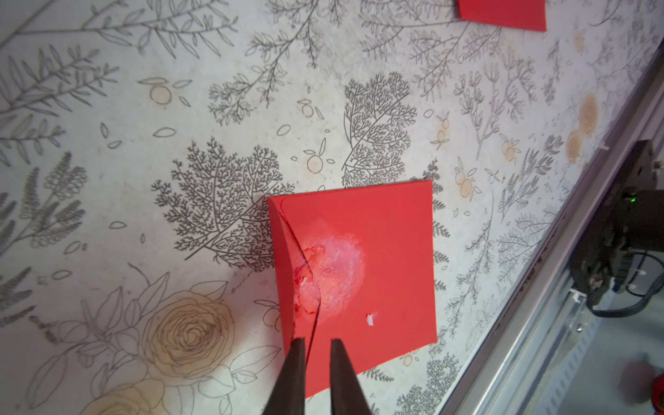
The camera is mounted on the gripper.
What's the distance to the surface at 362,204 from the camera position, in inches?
around 5.3 inches
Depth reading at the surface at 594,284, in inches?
around 9.5 inches
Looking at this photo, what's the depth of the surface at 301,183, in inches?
around 4.7 inches
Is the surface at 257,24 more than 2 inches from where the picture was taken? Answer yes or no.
yes
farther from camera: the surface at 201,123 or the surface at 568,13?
the surface at 568,13
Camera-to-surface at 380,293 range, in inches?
around 5.7 inches
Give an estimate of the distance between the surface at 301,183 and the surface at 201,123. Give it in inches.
around 2.0 inches
